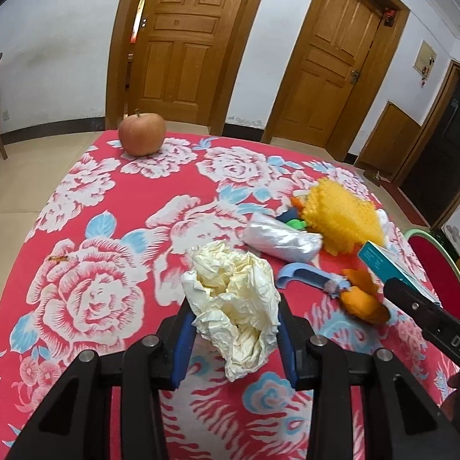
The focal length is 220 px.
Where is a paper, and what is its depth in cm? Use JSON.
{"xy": [232, 296], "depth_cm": 9.5}
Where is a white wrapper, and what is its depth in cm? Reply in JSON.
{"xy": [267, 234], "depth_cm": 19.9}
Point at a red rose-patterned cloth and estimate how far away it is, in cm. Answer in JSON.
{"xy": [99, 265], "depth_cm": 16.3}
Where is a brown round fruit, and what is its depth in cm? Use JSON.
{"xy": [141, 132], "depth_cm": 25.2}
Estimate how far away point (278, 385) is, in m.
0.136
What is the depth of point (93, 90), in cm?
114.4
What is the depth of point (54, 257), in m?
0.151
